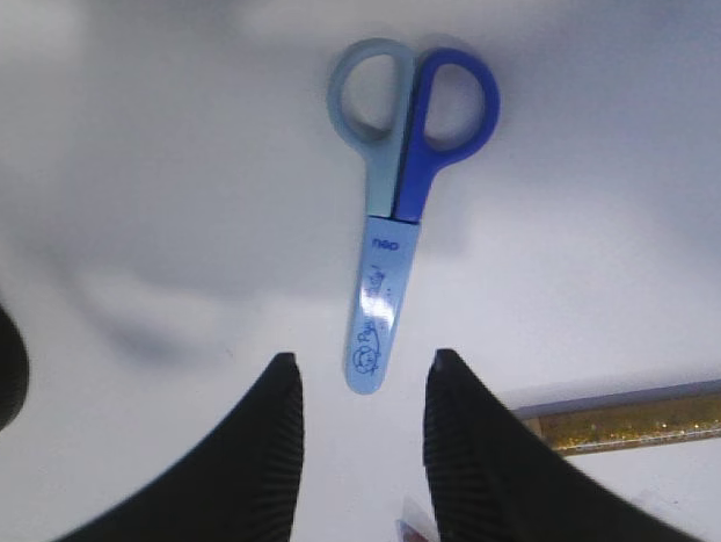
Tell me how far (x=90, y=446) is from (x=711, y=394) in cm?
24.1

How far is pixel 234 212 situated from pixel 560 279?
11.4cm

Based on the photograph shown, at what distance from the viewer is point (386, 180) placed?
18.4 cm

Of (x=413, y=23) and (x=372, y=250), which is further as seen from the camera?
(x=372, y=250)

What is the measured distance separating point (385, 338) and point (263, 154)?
0.253ft

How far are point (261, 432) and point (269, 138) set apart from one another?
125 mm

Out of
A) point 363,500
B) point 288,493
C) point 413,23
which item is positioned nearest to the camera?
point 288,493

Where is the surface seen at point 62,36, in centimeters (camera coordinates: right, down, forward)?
(-10.0, -7.8, 18.9)

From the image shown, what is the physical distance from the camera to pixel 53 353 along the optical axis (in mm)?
236

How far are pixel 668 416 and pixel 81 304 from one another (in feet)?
0.710

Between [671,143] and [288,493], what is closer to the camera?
[288,493]

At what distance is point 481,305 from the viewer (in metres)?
0.198

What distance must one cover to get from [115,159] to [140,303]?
0.181 feet

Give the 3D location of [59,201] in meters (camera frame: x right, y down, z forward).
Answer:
(-0.111, -0.026, 0.211)

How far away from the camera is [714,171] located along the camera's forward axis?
0.559ft

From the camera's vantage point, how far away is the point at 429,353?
0.208m

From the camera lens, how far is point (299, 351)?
0.711 ft

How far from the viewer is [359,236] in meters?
0.197

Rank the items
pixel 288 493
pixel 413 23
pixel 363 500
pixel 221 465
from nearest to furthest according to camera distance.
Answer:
pixel 221 465
pixel 288 493
pixel 413 23
pixel 363 500

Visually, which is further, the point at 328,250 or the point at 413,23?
the point at 328,250

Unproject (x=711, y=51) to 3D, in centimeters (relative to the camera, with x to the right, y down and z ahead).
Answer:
(9.9, -6.2, 15.9)

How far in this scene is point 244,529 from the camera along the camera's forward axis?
6.8cm

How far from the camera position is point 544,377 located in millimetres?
204
